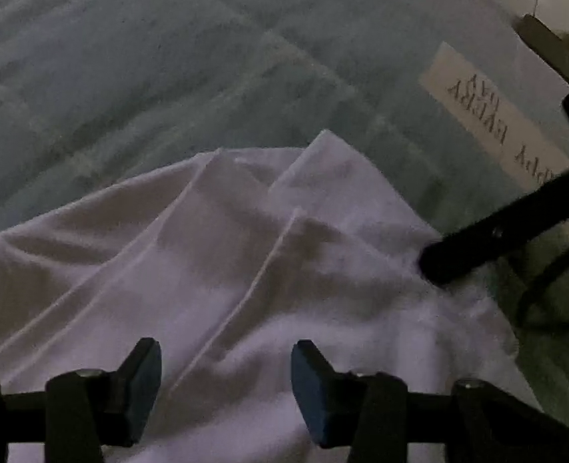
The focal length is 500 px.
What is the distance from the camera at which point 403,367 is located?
0.19 m

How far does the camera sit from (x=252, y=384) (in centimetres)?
17.5

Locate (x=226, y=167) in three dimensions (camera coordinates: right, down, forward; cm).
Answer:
(-2.5, -2.7, 20.9)

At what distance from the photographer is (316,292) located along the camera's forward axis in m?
0.20

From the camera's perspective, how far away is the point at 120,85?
23.7cm

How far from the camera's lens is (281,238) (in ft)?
0.66

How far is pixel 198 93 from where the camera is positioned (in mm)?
250

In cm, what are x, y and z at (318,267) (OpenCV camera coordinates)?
(1.4, 1.5, 20.4)

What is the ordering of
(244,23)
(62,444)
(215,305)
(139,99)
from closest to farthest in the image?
(62,444), (215,305), (139,99), (244,23)

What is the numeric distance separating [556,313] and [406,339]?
0.13m

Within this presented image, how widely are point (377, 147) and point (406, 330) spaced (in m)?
0.11

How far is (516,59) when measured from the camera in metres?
0.39

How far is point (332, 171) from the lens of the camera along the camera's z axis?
235 mm

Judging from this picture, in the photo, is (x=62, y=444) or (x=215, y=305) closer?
(x=62, y=444)

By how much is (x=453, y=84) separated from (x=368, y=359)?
8.94 inches

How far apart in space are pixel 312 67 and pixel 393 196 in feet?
0.33

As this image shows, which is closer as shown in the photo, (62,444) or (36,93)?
(62,444)

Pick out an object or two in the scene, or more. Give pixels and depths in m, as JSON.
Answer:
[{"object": "pale green bedspread", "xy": [32, 51], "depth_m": 0.229}, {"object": "white garment", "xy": [232, 264], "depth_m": 0.195}]
